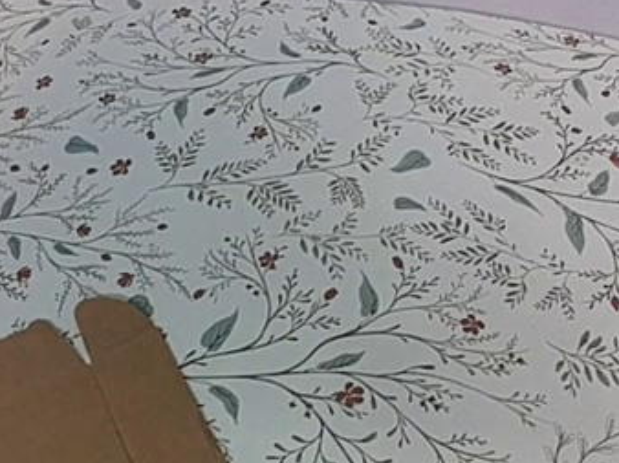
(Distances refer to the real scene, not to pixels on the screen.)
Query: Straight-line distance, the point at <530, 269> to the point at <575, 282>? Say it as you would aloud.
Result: thirty-four millimetres
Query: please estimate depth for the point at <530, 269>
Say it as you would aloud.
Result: four hundred six millimetres
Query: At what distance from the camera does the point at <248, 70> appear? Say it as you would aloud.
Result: five hundred sixteen millimetres
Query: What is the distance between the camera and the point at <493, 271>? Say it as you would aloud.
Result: four hundred five millimetres
